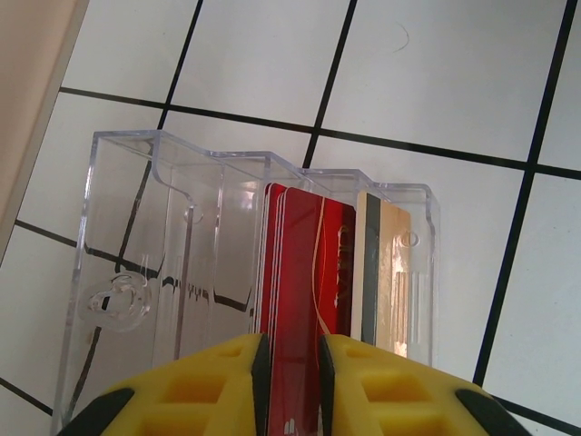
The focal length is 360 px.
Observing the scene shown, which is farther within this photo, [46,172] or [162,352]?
[46,172]

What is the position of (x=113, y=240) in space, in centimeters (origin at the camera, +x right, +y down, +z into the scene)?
(-10.8, 1.2, 22.1)

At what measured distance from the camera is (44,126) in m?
0.258

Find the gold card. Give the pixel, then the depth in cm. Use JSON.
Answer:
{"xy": [395, 273], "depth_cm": 14.4}

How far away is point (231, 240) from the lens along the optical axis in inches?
7.64

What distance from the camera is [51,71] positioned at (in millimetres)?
264

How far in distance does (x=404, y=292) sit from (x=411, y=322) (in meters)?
0.017

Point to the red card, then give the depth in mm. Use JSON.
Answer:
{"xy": [304, 263], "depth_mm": 113}

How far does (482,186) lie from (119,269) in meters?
0.202

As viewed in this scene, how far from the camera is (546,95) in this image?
0.514 feet

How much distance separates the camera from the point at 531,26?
163 mm

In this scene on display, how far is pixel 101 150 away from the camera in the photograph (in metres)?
0.235

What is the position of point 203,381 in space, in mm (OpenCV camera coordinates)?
(-17, 32, 71)

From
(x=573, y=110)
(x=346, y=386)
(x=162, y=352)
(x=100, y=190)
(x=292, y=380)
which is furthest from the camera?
(x=100, y=190)

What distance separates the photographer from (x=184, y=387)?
71 mm

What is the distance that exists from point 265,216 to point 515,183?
0.117 meters

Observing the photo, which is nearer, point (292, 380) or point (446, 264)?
point (292, 380)

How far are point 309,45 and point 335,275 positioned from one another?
138 millimetres

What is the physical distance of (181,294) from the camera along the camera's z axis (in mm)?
200
